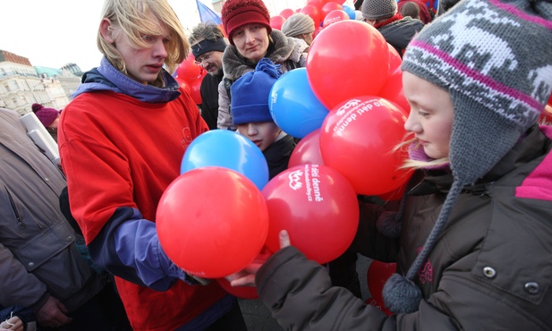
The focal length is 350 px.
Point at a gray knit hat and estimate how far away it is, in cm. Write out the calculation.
Location: (298, 25)
Endpoints: (282, 29), (313, 21)
Span in the image = sqrt((313 - 282)^2 + (29 - 21)^2) = 32 px
Actual span ≈ 23.0 cm
Distance = focal length * actual span / span in the image = 350 * 23.0 / 32 = 251.6 cm
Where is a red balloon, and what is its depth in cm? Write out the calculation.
Location: (212, 222)
Endpoints: (157, 214), (267, 229)
Span in the image = sqrt((267 - 157)^2 + (229 - 214)^2) = 111 px
Actual span ≈ 20.6 cm
Distance = focal length * actual span / span in the image = 350 * 20.6 / 111 = 65.0 cm
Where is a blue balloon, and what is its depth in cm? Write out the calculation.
Location: (226, 155)
Endpoints: (188, 147), (267, 165)
Span in the image = sqrt((267 - 188)^2 + (165 - 147)^2) = 81 px
Actual span ≈ 21.0 cm
Distance = focal length * actual span / span in the image = 350 * 21.0 / 81 = 90.7 cm
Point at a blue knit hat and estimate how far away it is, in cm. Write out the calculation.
Location: (254, 93)
Endpoints: (238, 124), (269, 60)
Span in the image = sqrt((269 - 238)^2 + (124 - 60)^2) = 71 px
Actual span ≈ 24.4 cm
Distance = focal length * actual span / span in the image = 350 * 24.4 / 71 = 120.3 cm
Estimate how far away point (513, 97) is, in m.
0.565
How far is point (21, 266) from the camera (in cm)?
109.2
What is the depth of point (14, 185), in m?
1.122
